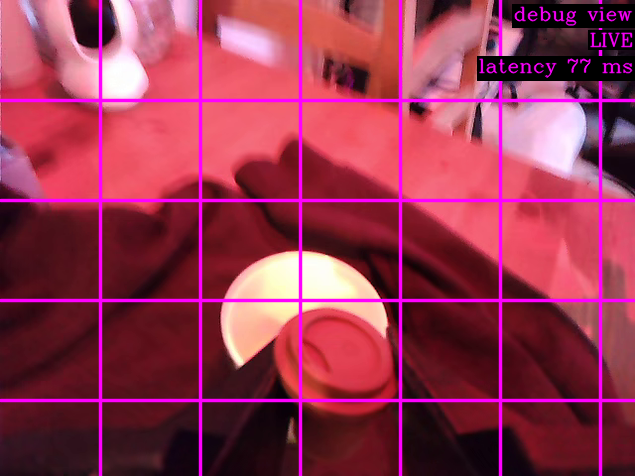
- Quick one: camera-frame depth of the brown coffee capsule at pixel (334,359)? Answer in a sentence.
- In this image, the depth of the brown coffee capsule at pixel (334,359) is roughly 9.8 cm.
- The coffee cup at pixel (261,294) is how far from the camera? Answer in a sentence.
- Judging by eye, the coffee cup at pixel (261,294) is 24.8 cm from the camera.
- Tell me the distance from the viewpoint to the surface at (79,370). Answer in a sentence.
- The surface at (79,370) sits 25.3 cm from the camera.
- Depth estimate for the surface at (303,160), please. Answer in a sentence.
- The distance from the camera to the surface at (303,160) comes out to 39.9 cm.
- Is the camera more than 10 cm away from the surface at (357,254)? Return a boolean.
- true
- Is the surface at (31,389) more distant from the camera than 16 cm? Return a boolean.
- true
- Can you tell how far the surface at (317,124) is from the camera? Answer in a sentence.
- The distance between the lens and the surface at (317,124) is 49.9 cm.
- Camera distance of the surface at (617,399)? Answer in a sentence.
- The camera depth at the surface at (617,399) is 28.5 cm.
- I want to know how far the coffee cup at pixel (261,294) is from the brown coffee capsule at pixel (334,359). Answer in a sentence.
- The Euclidean distance from the coffee cup at pixel (261,294) to the brown coffee capsule at pixel (334,359) measures 15.4 cm.
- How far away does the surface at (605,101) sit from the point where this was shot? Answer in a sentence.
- The distance from the camera to the surface at (605,101) is 232.8 cm.
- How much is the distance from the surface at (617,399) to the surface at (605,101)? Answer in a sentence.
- The straight-line distance between the surface at (617,399) and the surface at (605,101) is 255.4 cm.
